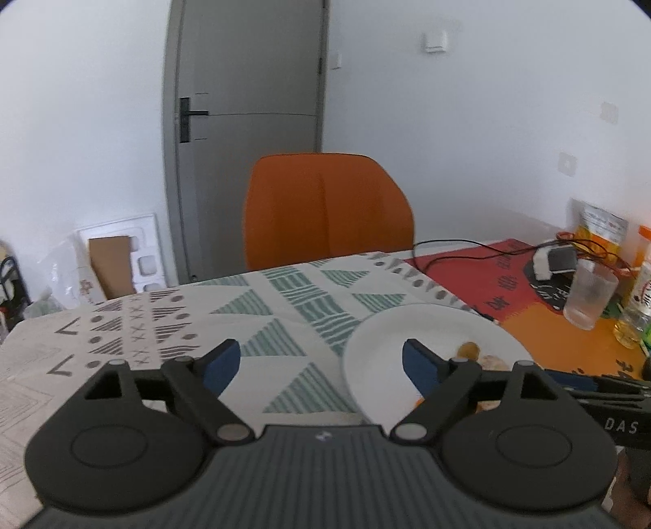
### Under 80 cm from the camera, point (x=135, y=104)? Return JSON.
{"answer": false}

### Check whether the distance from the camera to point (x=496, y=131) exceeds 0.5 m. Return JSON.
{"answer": true}

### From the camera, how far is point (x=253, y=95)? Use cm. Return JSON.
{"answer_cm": 136.2}

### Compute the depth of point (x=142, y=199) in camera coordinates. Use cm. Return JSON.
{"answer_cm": 132.0}

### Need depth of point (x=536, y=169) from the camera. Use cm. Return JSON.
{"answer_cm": 65.5}

